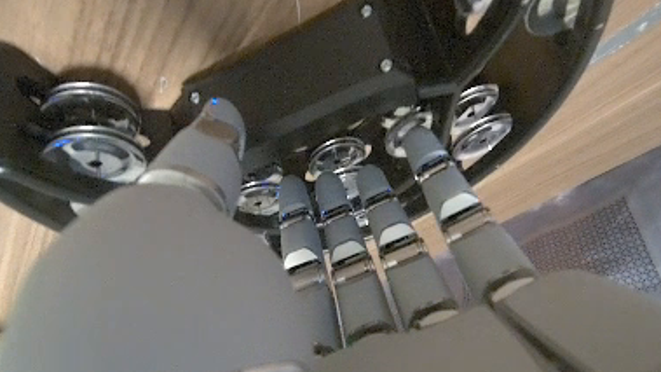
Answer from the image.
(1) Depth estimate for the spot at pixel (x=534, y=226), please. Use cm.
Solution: Somewhere near 49.3 cm.
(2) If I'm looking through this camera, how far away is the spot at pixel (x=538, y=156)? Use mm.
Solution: It's 360 mm away.
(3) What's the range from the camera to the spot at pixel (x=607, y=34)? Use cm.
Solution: 23.4 cm from the camera.
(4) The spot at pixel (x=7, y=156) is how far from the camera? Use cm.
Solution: Depth: 11.7 cm.
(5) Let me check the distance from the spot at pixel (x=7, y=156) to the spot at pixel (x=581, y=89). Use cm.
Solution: Somewhere around 31.5 cm.
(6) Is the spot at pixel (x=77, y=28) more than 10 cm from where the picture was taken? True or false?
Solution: true
